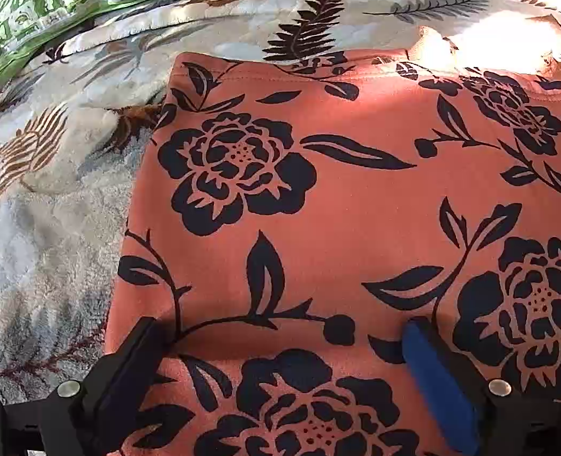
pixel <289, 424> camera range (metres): 0.097
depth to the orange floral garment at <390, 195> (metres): 0.130
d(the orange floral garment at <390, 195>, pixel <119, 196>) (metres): 0.154
